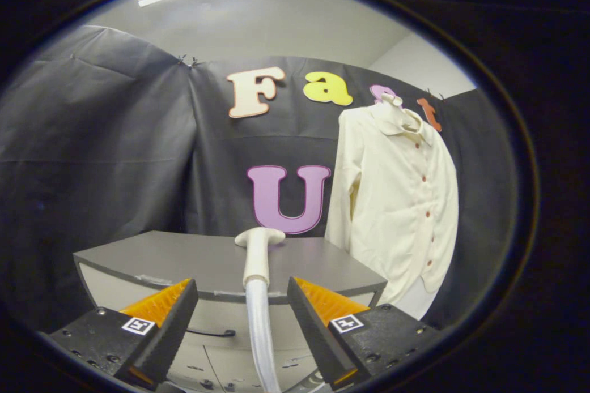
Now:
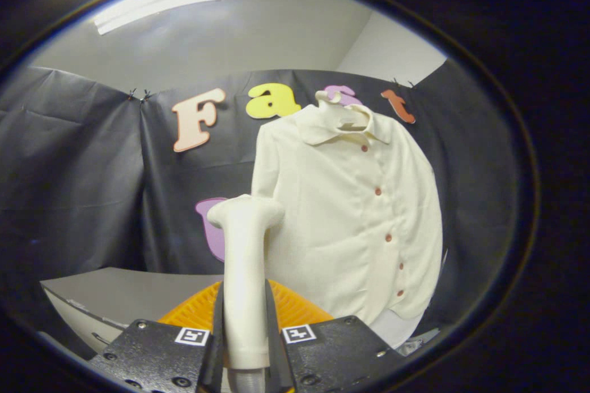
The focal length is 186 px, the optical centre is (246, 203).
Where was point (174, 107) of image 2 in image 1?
[230, 76]
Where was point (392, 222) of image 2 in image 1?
[430, 203]
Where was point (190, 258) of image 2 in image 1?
[231, 222]
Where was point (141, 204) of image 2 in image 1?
[191, 164]
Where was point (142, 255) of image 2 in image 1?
[185, 216]
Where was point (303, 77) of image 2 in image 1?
[352, 72]
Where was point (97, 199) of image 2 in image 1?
[145, 154]
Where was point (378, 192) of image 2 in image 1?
[424, 179]
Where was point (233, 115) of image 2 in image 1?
[290, 93]
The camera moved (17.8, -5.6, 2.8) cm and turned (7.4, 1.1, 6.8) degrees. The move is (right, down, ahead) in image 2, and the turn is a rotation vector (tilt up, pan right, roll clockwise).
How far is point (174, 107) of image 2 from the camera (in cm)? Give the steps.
In image 1: (230, 76)
Lens distortion: too large to triangulate
Estimated depth ≈ 73.6 cm
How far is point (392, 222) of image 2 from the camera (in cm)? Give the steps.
In image 1: (430, 203)
Lens distortion: too large to triangulate
Estimated depth ≈ 26.8 cm
